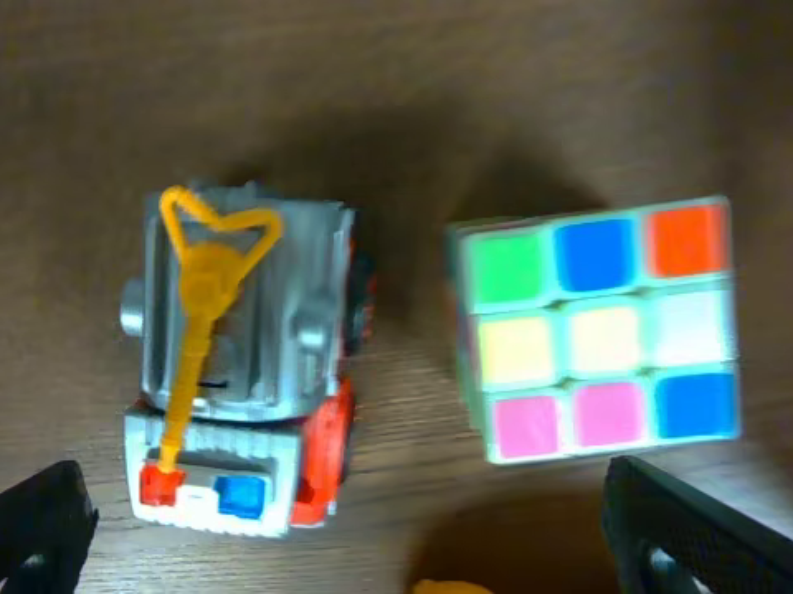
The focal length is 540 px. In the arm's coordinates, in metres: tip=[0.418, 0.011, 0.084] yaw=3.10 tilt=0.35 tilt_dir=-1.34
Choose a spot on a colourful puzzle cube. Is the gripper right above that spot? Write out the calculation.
Colourful puzzle cube: pixel (593, 291)
Going straight down, the gripper lands at: (375, 365)
Gap right in the image ~ 0.051 m
Gap up in the image ~ 0.033 m
Image right, in the arm's axes = (cos(yaw), sin(yaw)) = (cos(3.10), sin(3.10)) = (-0.999, 0.042)
Image up, in the arm's axes = (-sin(yaw), cos(yaw)) = (-0.042, -0.999)
Move = gap right * image right + gap up * image up = 0.051 * (-0.999, 0.042) + 0.033 * (-0.042, -0.999) = (-0.052, -0.031) m
Goal = tip + move = (0.418, 0.011) + (-0.052, -0.031) = (0.366, -0.020) m
Distance to move = sqrt((-0.052)**2 + (-0.031)**2) = 0.061 m
Lined up (within 0.02 m)? 0.061 >= 0.02, so no
